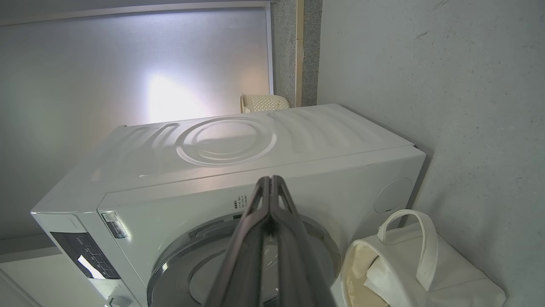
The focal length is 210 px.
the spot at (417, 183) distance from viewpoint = 21.9 in
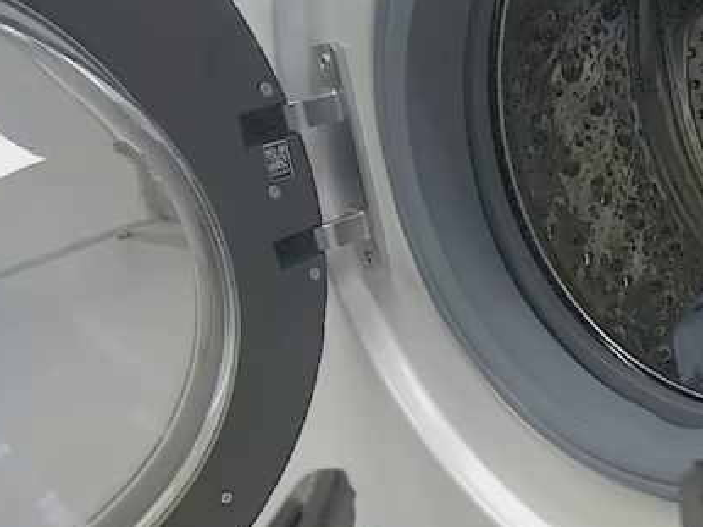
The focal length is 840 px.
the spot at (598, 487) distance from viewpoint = 18.4 in
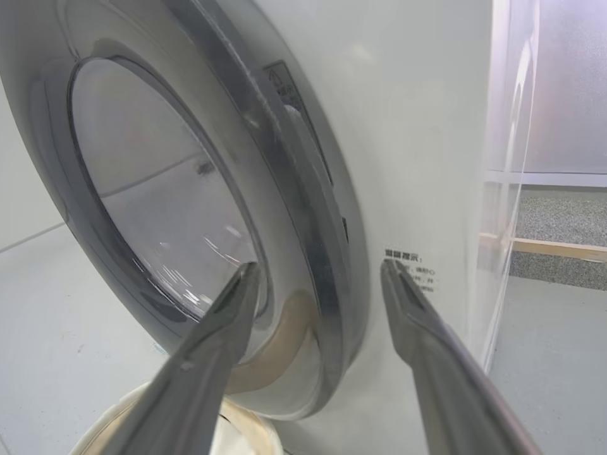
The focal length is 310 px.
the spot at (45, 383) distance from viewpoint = 32.6 in
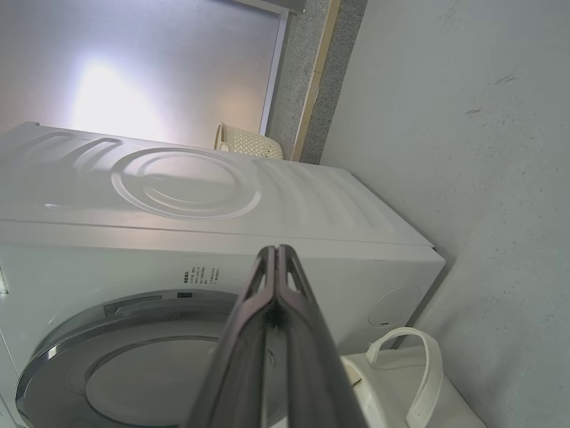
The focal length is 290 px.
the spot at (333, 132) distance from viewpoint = 41.4 in
